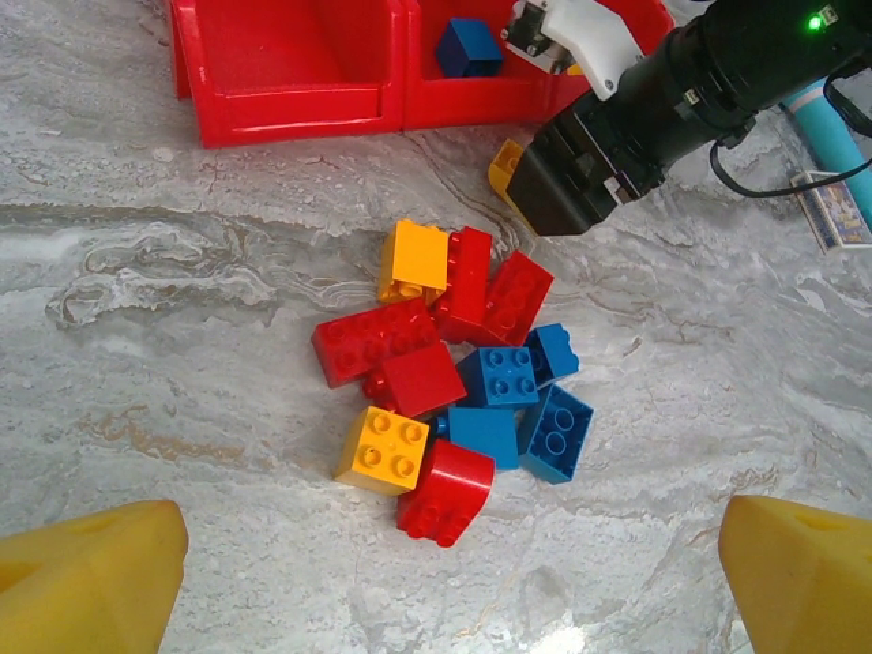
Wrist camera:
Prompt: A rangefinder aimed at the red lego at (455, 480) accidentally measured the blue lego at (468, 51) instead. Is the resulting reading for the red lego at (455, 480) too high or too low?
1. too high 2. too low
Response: 1

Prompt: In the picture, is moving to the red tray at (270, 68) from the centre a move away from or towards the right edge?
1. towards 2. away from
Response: 2

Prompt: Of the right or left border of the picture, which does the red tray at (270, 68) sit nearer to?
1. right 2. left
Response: 2

